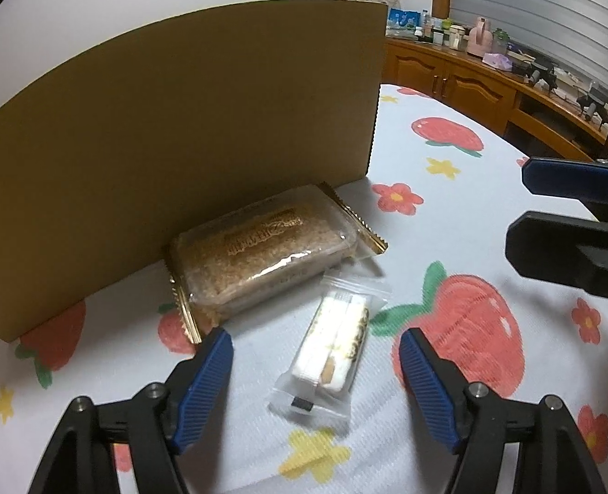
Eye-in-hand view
Tell me how far it is between the point at (506, 296) and the point at (382, 451). Give it in inches. Digits only. 4.2
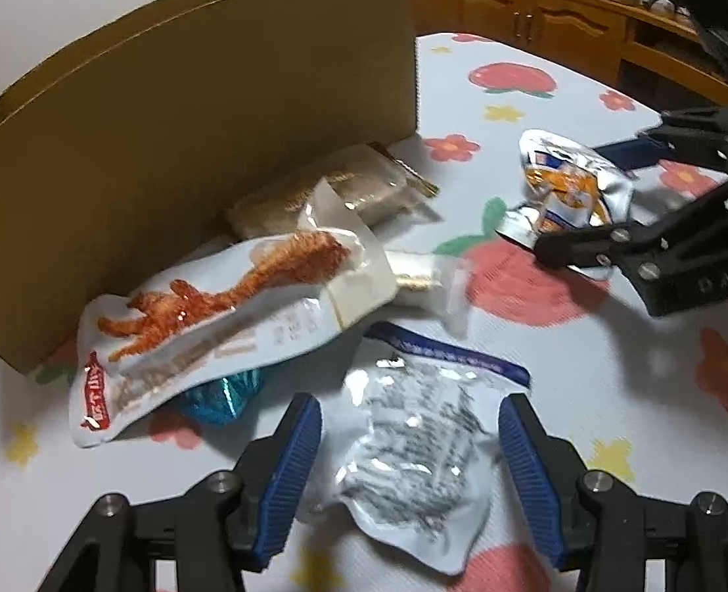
Tell me how far it is between the point at (644, 109) and the point at (670, 462). Give it in inches. Digits only. 11.5
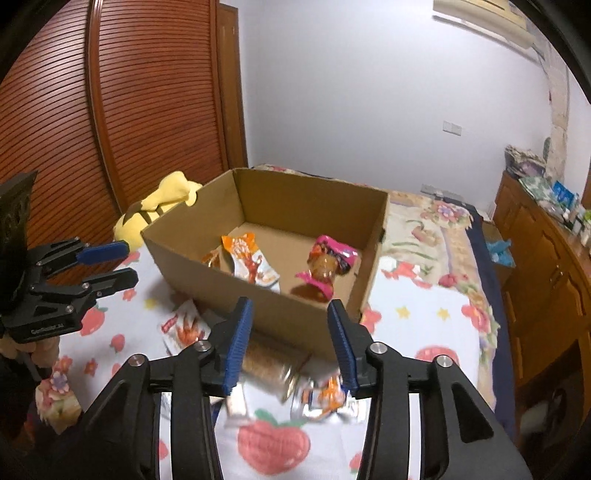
Tell me how far it is between the point at (425, 117) and the point at (434, 221). Give it in inches. Digits only. 40.5
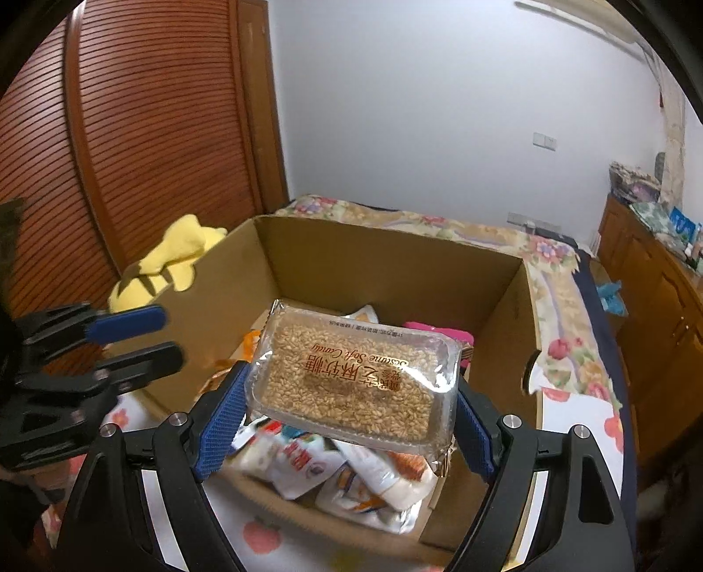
Tell me how far it is between the point at (283, 62) and the point at (451, 185). Give it in inches. Digits only. 61.5
